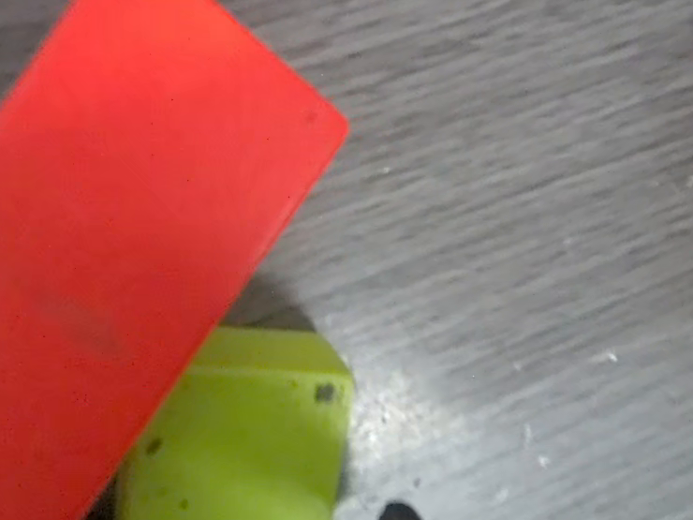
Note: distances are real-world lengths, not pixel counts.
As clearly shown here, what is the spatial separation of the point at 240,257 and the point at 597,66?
74 mm

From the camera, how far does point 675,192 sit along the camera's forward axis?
12.0 centimetres

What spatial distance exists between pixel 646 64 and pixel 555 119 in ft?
0.06

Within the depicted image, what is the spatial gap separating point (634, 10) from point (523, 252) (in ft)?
0.13

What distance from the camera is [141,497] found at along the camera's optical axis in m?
0.08

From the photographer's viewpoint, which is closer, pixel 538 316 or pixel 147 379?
pixel 147 379

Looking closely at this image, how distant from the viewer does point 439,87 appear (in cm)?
10.0

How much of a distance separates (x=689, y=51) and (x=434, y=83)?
4.6cm

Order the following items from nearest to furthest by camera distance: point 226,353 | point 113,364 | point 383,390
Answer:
point 113,364, point 226,353, point 383,390

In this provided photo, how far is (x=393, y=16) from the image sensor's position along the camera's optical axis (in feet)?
0.31

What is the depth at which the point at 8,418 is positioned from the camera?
0.06 metres

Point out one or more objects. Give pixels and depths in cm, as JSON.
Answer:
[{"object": "red plank", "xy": [61, 274], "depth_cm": 5.7}]

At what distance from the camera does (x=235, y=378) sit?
0.08m

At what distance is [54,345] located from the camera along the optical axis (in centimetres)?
5.8

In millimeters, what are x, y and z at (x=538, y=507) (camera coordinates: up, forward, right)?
(-40, 126, 33)

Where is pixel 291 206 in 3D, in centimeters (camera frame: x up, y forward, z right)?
(0.5, 6.4, -0.6)

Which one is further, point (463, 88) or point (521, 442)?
point (521, 442)

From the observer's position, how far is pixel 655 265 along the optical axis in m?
0.12
